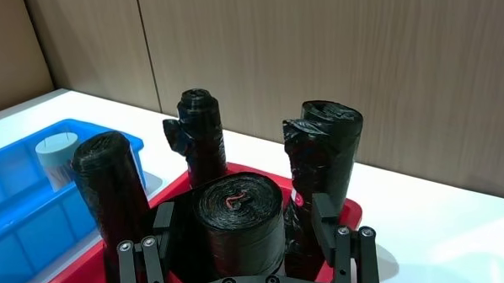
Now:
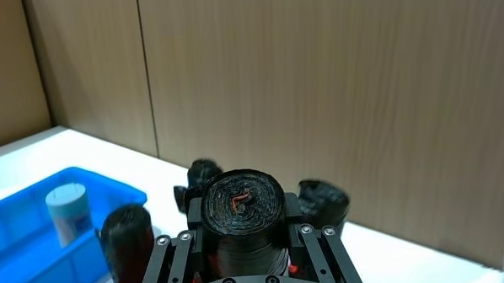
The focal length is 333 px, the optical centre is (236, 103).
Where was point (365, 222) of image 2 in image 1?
[382, 163]
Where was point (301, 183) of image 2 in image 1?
[304, 104]
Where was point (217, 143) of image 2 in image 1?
[220, 90]
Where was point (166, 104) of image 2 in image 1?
[164, 53]
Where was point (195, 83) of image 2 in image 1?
[193, 26]
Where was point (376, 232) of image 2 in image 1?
[394, 173]
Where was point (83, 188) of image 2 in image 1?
[75, 136]
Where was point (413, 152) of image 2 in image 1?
[436, 79]
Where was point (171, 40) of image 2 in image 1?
out of view
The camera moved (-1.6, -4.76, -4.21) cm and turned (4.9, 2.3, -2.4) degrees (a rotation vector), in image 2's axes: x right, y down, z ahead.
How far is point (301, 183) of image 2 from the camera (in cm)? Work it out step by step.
Match in image 1: (304, 104)
Lens distortion: small
Without the rotation = (304, 104) rotated by (-4.9, -2.3, 2.4) degrees = (290, 135)
Disparity in y = 135 - 183 = -48 px
Pixels from centre = 135 - 103 = 32 px
Depth = (focal length × move down - pixels from centre × move ahead) / disparity = (333 × (-4.76) - 32 × (-4.21)) / (-48) = (-1585.08 - (-134.72)) / (-48) = -1450.36 / (-48) = 30.2 cm
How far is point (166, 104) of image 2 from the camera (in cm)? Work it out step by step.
Match in image 1: (164, 53)
Lens distortion: small
Without the rotation = (164, 53) rotated by (-4.9, -2.3, 2.4) degrees = (152, 78)
Disparity in y = 78 - 104 = -26 px
Pixels from centre = 78 - 103 = -25 px
Depth = (focal length × move down - pixels from centre × move ahead) / disparity = (333 × (-4.76) - (-25) × (-4.21)) / (-26) = (-1585.08 - 105.25) / (-26) = -1690.33 / (-26) = 65.0 cm
